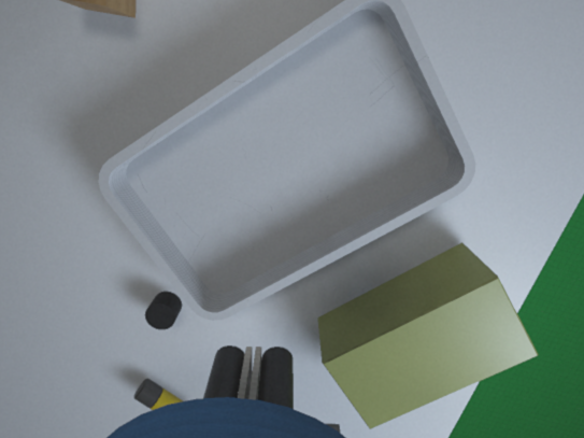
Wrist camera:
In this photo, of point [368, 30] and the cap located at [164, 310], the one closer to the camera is point [368, 30].
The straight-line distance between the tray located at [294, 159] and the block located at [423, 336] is 115 mm.
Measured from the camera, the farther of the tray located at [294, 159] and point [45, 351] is point [45, 351].
